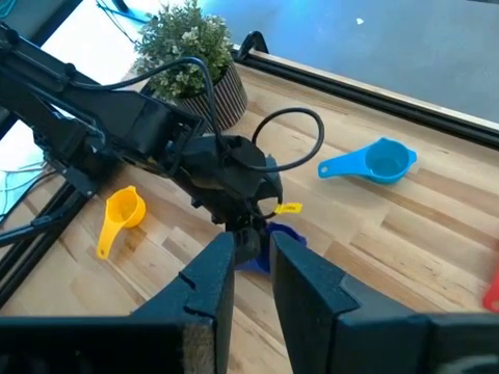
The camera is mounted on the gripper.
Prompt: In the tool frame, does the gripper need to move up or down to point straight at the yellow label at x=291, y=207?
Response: down

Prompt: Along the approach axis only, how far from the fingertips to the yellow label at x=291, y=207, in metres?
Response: 0.364

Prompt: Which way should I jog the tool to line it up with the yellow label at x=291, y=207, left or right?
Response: right

